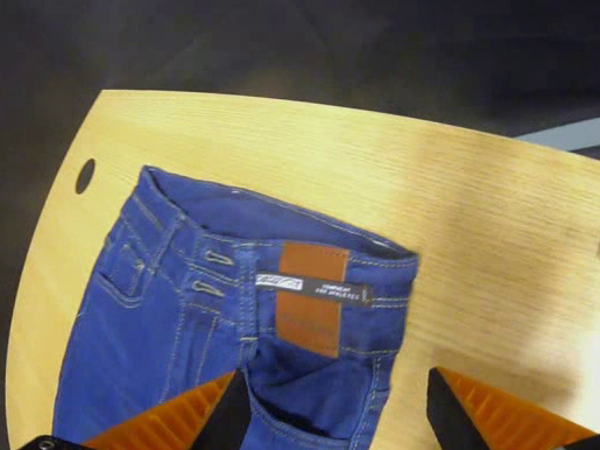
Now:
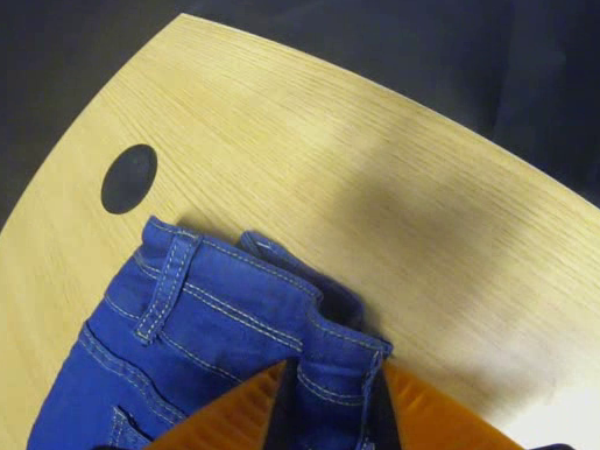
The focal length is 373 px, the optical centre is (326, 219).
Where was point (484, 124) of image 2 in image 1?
[341, 95]
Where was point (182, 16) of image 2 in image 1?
[103, 92]
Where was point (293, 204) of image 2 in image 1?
[138, 152]
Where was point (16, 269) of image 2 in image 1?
[43, 249]
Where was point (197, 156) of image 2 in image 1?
[111, 152]
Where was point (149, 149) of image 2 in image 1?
[95, 158]
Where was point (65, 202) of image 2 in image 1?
[64, 201]
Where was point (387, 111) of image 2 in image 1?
[169, 102]
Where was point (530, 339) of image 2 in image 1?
[205, 161]
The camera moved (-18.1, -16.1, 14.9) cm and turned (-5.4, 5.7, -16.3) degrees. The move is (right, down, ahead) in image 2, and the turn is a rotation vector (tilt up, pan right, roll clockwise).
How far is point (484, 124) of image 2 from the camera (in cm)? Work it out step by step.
Match in image 1: (341, 95)
Lens distortion: too large to triangulate
Estimated depth ≈ 53.7 cm
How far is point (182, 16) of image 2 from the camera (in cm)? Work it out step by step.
Match in image 1: (103, 92)
Lens distortion: too large to triangulate
Estimated depth ≈ 28.3 cm
